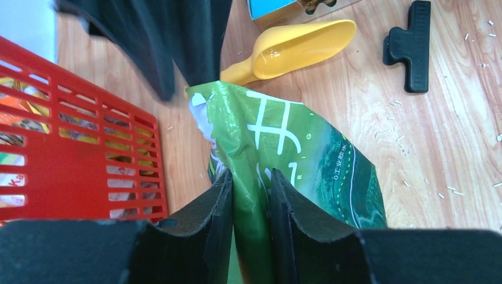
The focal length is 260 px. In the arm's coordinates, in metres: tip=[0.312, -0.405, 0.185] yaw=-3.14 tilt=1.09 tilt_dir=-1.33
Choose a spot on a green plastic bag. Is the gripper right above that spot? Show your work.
Green plastic bag: at (267, 134)
Spot straight below the gripper: (311, 179)
Gap right in the picture ~ 0.015 m (measured in the arm's xy plane; from this camera angle, the point appears left of the landing spot)
Gap up in the picture ~ 0.020 m
Picture right, in the arm's axes = (cos(yaw), sin(yaw)) = (cos(-3.14), sin(-3.14)) = (-1.000, -0.002)
Picture up, in the arm's axes = (-sin(yaw), cos(yaw)) = (0.002, -1.000)
Move = gap right * picture right + gap up * picture up = 0.015 * (-1.000, -0.002) + 0.020 * (0.002, -1.000) = (-0.015, -0.020) m
Goal = tip + move = (0.312, -0.405) + (-0.015, -0.020) = (0.297, -0.425) m
Distance to move = sqrt((-0.015)**2 + (-0.020)**2) = 0.025 m
Lined up (within 0.02 m)? 0.025 >= 0.02, so no
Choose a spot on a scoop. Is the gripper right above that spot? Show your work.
Scoop: at (293, 47)
Spot straight below the gripper: (311, 179)
Gap right in the picture ~ -0.009 m
Gap up in the picture ~ 0.148 m
Picture right, in the arm's axes = (cos(yaw), sin(yaw)) = (cos(-3.14), sin(-3.14)) = (-1.000, -0.002)
Picture up, in the arm's axes = (-sin(yaw), cos(yaw)) = (0.002, -1.000)
Move = gap right * picture right + gap up * picture up = -0.009 * (-1.000, -0.002) + 0.148 * (0.002, -1.000) = (0.009, -0.148) m
Goal = tip + move = (0.312, -0.405) + (0.009, -0.148) = (0.321, -0.553) m
Distance to move = sqrt(0.009**2 + (-0.148)**2) = 0.148 m
Lined up (within 0.02 m)? 0.148 >= 0.02, so no
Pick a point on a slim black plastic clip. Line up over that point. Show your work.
Slim black plastic clip: at (405, 42)
Spot straight below the gripper: (311, 179)
Gap right in the picture ~ 0.105 m
Gap up in the picture ~ 0.146 m
Picture right, in the arm's axes = (cos(yaw), sin(yaw)) = (cos(-3.14), sin(-3.14)) = (-1.000, -0.002)
Picture up, in the arm's axes = (-sin(yaw), cos(yaw)) = (0.002, -1.000)
Move = gap right * picture right + gap up * picture up = 0.105 * (-1.000, -0.002) + 0.146 * (0.002, -1.000) = (-0.105, -0.146) m
Goal = tip + move = (0.312, -0.405) + (-0.105, -0.146) = (0.207, -0.551) m
Distance to move = sqrt((-0.105)**2 + (-0.146)**2) = 0.180 m
Lined up to begin with (within 0.02 m)? 0.180 >= 0.02, so no
